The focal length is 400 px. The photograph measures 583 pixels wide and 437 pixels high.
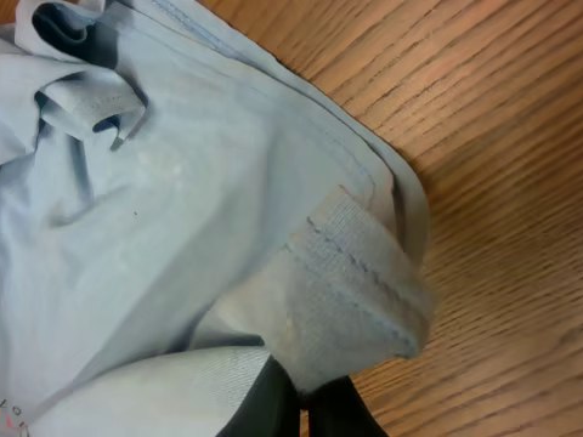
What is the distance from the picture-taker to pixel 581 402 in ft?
0.590

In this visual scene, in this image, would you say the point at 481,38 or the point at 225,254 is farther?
the point at 225,254

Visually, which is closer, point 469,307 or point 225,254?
point 469,307

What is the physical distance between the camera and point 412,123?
0.590ft

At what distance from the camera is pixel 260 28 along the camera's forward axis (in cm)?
19.8

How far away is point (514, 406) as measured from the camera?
193 mm

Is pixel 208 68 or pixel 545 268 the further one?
pixel 208 68

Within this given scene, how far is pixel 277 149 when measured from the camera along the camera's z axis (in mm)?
201

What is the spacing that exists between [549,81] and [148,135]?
0.200 m

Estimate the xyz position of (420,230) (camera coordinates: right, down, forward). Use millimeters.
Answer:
(62, 5, 186)

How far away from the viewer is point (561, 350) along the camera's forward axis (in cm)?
17.8

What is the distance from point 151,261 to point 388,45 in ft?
0.586

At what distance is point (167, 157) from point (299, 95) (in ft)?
0.282

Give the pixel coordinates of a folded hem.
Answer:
[356, 291]

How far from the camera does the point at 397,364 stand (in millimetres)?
214

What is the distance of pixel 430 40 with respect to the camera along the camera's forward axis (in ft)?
0.551

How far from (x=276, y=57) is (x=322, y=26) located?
1.09 inches

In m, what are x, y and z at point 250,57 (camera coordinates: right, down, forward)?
(-0.020, -0.081, 0.198)
